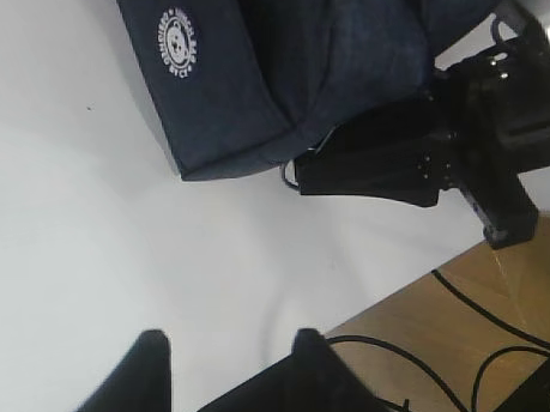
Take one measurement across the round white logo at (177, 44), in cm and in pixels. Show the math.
Actual size ~ 3.5 cm
Edge pixels: (177, 7), (177, 77)
Size in pixels = 77 - 7 = 70 px
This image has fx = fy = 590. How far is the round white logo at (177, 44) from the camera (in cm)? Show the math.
Depth = focal length * actual size / size in pixels = 590 * 3.5 / 70 = 29.5 cm
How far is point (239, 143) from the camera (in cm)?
28.7
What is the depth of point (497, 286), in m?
1.25
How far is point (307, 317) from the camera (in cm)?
37.1
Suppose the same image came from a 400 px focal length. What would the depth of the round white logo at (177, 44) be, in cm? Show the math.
Depth = focal length * actual size / size in pixels = 400 * 3.5 / 70 = 20.0 cm
